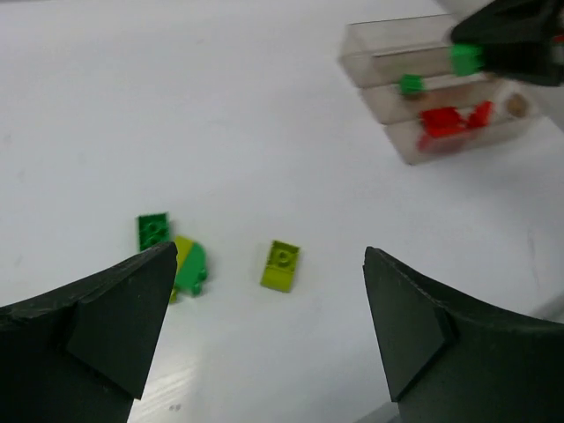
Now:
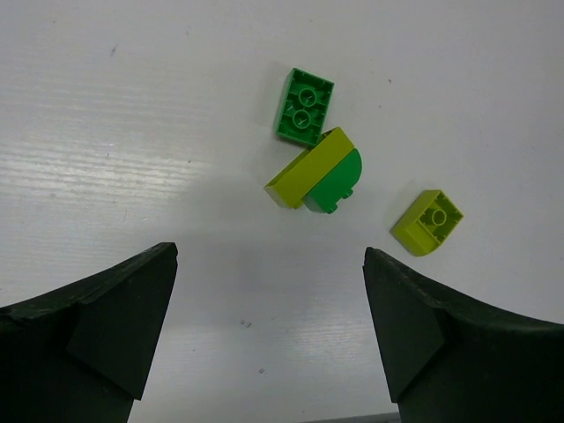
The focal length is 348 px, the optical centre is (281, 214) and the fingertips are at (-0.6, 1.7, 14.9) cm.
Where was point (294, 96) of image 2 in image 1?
[144, 232]
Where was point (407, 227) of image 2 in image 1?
[266, 274]
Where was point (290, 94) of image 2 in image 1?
[141, 232]
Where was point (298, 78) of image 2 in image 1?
[143, 221]
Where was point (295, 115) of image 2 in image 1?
[149, 242]
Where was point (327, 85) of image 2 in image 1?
[162, 215]
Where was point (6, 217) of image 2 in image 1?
out of view
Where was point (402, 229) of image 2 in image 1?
[265, 278]
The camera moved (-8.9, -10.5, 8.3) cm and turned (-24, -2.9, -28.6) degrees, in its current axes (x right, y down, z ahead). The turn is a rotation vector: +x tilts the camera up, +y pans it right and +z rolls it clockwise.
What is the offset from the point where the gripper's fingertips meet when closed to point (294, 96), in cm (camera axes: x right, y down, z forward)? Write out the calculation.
Match in image 1: (144, 232)
Lens distortion: small
With the camera's turn undone = (144, 232) rotated by (24, 2.9, 28.6) degrees = (197, 15)
Disparity in x = 197 - 294 = -97 px
Pixels from centre = 197 - 281 = -84 px
Depth = (focal length * move right - pixels from centre * move ahead) / disparity = (348 * (-8.9) - (-84) * 8.3) / (-97) = (-3097.2 - (-697.2)) / (-97) = -2400 / (-97) = 24.7 cm
Right of the camera = (x - centre x) * depth / focal length = (294 - 281) * 24.7 / 348 = 0.9 cm
Down from the camera = (y - centre y) * depth / focal length = (96 - 214) * 24.7 / 348 = -8.4 cm
From the fingertips = (right, down, depth) - fingertips = (0.9, -8.4, 24.7) - (-0.6, 1.7, 14.9) = (1.5, -10.1, 9.8) cm
Between the fingers? no
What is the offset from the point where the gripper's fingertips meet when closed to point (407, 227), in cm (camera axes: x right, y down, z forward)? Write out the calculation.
Match in image 1: (266, 274)
Lens distortion: small
With the camera's turn undone = (266, 274) rotated by (24, 2.9, 28.6) degrees = (292, 121)
Disparity in x = 292 - 407 = -115 px
Pixels from centre = 292 - 281 = 11 px
Depth = (focal length * move right - pixels from centre * move ahead) / disparity = (348 * (-8.9) - 11 * 8.3) / (-115) = (-3097.2 - 91.3) / (-115) = -3188.5 / (-115) = 27.7 cm
Right of the camera = (x - centre x) * depth / focal length = (407 - 281) * 27.7 / 348 = 10.0 cm
Down from the camera = (y - centre y) * depth / focal length = (227 - 214) * 27.7 / 348 = 1.0 cm
From the fingertips = (right, down, depth) - fingertips = (10.0, 1.0, 27.7) - (-0.6, 1.7, 14.9) = (10.6, -0.7, 12.8) cm
Between the fingers? no
